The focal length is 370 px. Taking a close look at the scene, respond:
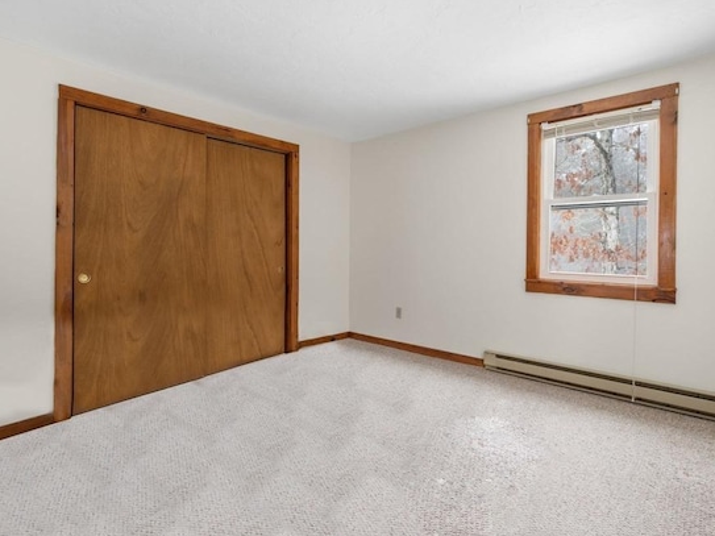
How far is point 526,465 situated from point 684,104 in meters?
2.53

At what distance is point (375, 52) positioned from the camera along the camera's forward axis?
2314 millimetres

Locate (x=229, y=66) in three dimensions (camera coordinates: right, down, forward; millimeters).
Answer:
(-869, -1375, 2539)

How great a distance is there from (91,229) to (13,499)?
62.9 inches

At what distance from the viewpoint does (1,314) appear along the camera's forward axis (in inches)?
88.0

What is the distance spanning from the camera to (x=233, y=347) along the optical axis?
136 inches

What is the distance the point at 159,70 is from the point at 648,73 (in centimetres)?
341

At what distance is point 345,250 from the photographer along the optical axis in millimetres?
4446

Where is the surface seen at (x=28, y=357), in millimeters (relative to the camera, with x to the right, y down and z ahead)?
(-2020, 550, 2334)

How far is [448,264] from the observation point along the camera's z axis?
11.9 ft

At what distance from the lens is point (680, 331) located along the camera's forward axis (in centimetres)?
244

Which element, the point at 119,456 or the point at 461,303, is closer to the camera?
the point at 119,456

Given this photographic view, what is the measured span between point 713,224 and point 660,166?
0.50 meters

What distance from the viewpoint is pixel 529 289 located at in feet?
10.1

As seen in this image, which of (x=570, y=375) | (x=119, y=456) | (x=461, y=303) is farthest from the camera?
(x=461, y=303)

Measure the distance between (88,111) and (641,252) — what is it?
401 cm

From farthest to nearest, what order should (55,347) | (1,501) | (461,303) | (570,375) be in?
(461,303)
(570,375)
(55,347)
(1,501)

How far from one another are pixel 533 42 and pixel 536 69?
0.38m

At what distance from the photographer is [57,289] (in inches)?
95.4

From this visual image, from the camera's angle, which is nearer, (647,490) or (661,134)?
(647,490)

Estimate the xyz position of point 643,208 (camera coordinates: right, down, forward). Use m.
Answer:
(2.09, -0.43, 2.65)

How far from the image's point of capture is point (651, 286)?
2552 mm

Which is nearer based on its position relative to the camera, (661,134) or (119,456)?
(119,456)
